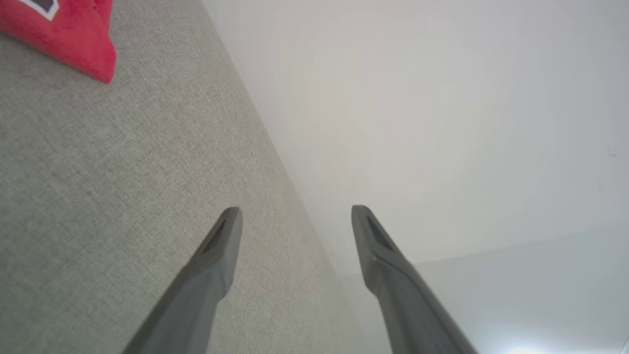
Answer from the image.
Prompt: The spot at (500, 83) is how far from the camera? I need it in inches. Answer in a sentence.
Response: The camera is separated from the spot at (500, 83) by 19.9 inches.

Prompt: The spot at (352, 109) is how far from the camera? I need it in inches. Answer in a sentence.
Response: The camera is separated from the spot at (352, 109) by 21.7 inches.

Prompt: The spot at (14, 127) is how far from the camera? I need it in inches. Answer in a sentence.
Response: The camera is separated from the spot at (14, 127) by 4.5 inches.

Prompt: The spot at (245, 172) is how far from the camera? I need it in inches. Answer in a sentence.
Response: The camera is separated from the spot at (245, 172) by 11.5 inches.

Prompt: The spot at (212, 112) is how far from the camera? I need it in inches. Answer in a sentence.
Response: The camera is separated from the spot at (212, 112) by 10.5 inches.

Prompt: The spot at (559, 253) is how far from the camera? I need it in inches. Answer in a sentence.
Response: The camera is separated from the spot at (559, 253) by 27.7 inches.

